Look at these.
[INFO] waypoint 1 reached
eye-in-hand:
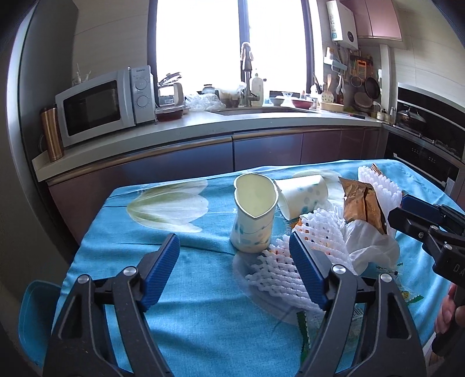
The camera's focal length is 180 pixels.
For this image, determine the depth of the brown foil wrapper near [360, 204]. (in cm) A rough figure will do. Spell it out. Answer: seventeen centimetres
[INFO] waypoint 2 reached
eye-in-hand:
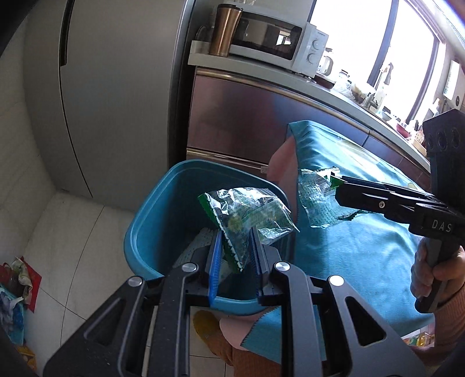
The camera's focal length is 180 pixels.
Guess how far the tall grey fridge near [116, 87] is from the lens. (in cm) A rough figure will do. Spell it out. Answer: forty-one centimetres
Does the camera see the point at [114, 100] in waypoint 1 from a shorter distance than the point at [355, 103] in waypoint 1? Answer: yes
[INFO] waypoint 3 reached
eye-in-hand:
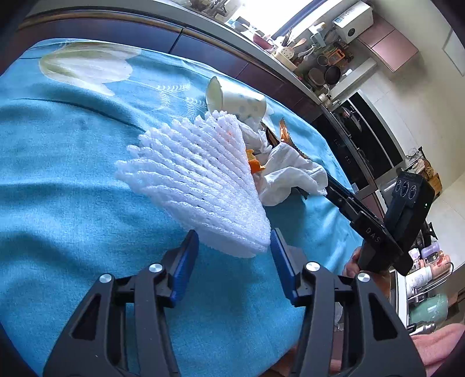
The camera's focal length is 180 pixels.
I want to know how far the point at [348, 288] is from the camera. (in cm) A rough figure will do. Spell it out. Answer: six centimetres
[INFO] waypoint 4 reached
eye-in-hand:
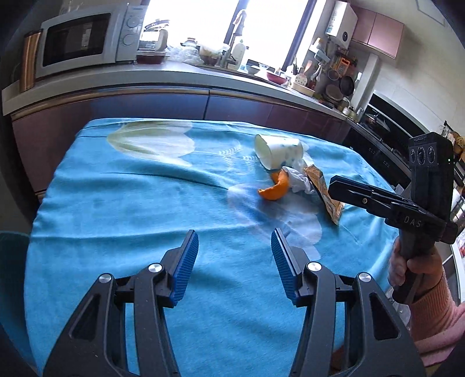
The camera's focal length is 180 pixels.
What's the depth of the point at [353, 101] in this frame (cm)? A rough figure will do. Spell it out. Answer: one hundred fifty-two centimetres
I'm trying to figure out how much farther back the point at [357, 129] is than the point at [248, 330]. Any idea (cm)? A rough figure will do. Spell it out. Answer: one hundred thirteen centimetres
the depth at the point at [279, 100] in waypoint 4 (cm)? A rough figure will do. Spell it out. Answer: seventy-six centimetres
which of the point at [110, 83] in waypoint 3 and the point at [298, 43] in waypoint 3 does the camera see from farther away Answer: the point at [298, 43] in waypoint 3
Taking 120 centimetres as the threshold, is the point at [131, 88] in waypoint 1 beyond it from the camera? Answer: no
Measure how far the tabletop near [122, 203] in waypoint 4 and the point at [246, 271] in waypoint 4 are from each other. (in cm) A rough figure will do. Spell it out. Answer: fifteen centimetres
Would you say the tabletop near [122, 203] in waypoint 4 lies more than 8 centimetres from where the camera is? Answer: yes
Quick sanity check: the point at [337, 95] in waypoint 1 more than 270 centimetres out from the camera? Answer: no
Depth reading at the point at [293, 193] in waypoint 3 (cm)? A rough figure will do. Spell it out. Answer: twenty-six centimetres
